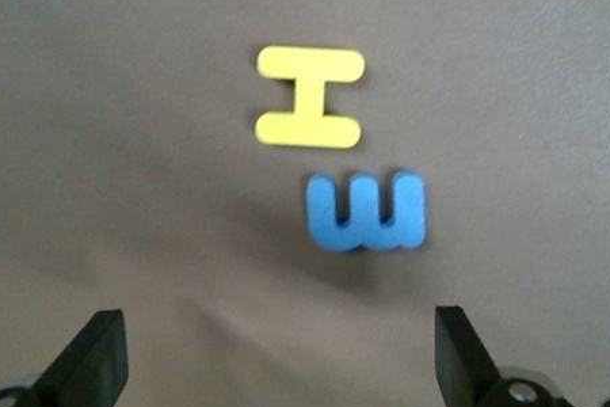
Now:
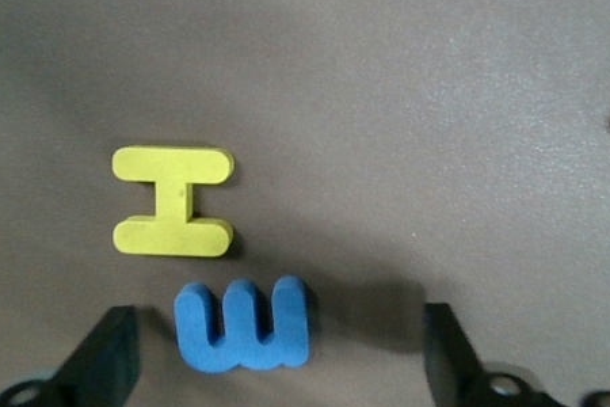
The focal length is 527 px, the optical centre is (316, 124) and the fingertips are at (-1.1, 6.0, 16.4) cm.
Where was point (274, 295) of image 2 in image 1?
[395, 185]
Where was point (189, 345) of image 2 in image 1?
[318, 227]
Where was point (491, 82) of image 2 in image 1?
out of view
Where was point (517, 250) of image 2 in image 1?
out of view
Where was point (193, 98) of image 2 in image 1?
[328, 5]
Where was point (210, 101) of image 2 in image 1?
[341, 10]
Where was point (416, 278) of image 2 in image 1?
[522, 175]
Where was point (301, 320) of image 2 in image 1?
[419, 208]
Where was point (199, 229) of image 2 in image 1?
[332, 124]
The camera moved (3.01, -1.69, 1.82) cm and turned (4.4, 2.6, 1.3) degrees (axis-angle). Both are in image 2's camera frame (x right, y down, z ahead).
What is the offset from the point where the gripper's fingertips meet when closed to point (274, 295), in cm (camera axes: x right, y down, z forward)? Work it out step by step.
In image 1: (395, 185)
Lens distortion: small
Without the rotation = (395, 185) rotated by (-4.4, -2.6, -1.3) degrees = (373, 224)
Shift in x = 373 - 274 = 99 px
Pixels from centre = 373 - 316 = 57 px
Depth = (focal length · move right - pixels from centre · move ahead) / shift = (527 · 3.01 - 57 · 1.82) / 99 = (1586.27 - 103.74) / 99 = 1482.53 / 99 = 15.0 cm
Right of the camera = (x - centre x) · depth / focal length = (274 - 316) · 15.0 / 527 = -1.2 cm
Down from the camera = (y - centre y) · depth / focal length = (295 - 124) · 15.0 / 527 = 4.9 cm
Offset = (right, down, depth) - fingertips = (-1.2, 4.9, 15.0) - (-1.1, 6.0, 16.4) = (-0.1, -1.1, -1.4) cm
Between the fingers? maybe
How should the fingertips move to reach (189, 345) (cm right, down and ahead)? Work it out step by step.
In image 1: (318, 227)
Lens distortion: small
Without the rotation = (318, 227) rotated by (-4.4, -2.6, -1.3) degrees = (297, 270)
Shift in x = 297 - 189 = 108 px
Pixels from centre = 297 - 316 = -19 px
Depth = (focal length · move right - pixels from centre · move ahead) / shift = (527 · 3.01 - (-19) · 1.82) / 108 = (1586.27 - (-34.58)) / 108 = 1620.85 / 108 = 15.0 cm
Right of the camera = (x - centre x) · depth / focal length = (189 - 316) · 15.0 / 527 = -3.6 cm
Down from the camera = (y - centre y) · depth / focal length = (345 - 124) · 15.0 / 527 = 6.3 cm
Offset = (right, down, depth) - fingertips = (-3.6, 6.3, 15.0) - (-1.1, 6.0, 16.4) = (-2.5, 0.3, -1.4) cm
Between the fingers? maybe
